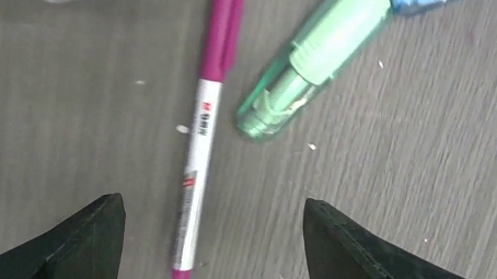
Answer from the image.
The distance separating the pen at (203, 120) from the fingertips is 2.8 inches.
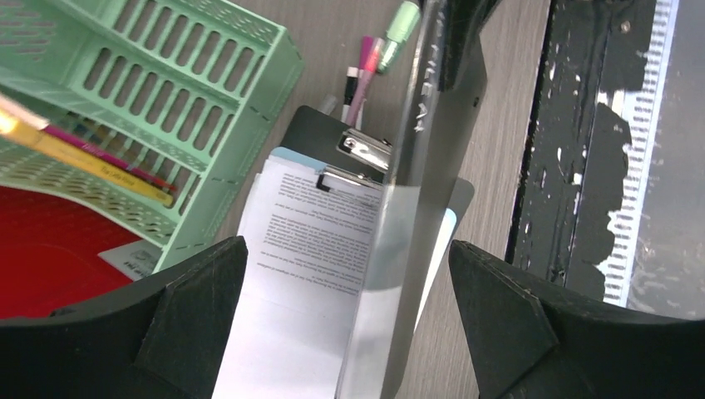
The distance separating the thin glossy grey-black folder at (423, 158) from the fingertips is 1.9 inches.
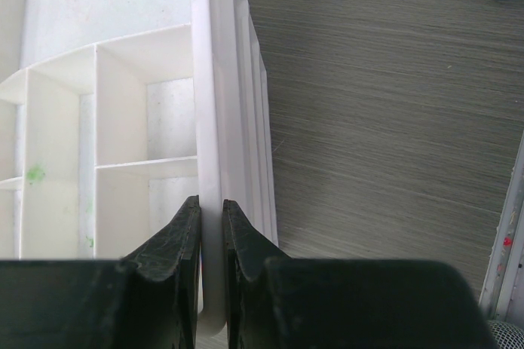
The distance separating the tray at (210, 100) from the fingertips is 1.9 inches.
